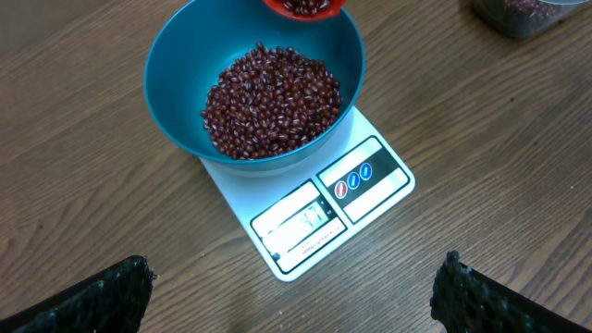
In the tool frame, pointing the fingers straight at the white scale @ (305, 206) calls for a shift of 8 mm right and 77 mm down.
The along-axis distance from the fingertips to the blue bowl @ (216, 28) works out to 232 mm.
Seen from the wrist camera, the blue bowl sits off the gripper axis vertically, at 66 mm up.
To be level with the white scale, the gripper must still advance 154 mm.
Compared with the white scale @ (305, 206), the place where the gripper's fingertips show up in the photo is lower.
